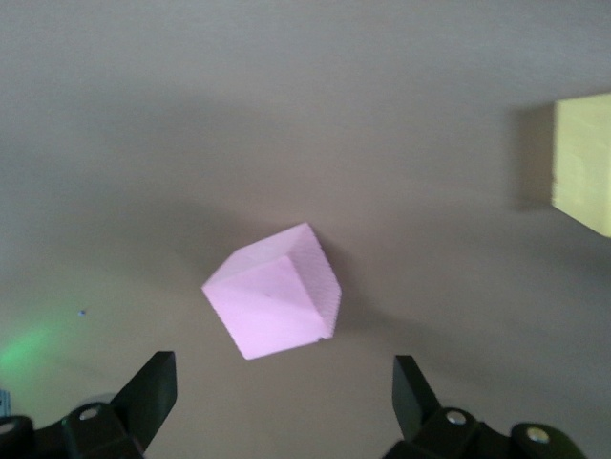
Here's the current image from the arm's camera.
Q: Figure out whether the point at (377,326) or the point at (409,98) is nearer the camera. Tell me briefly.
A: That's the point at (409,98).
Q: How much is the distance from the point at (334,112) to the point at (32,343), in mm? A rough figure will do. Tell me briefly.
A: Close to 371 millimeters.
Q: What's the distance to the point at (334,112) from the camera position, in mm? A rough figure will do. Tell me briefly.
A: It's 238 millimeters away.
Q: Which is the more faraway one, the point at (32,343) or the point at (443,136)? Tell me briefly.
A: The point at (32,343) lies farther out.
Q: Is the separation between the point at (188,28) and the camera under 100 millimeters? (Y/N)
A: N
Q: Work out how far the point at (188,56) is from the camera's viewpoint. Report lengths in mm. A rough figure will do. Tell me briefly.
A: 242 millimeters, roughly.
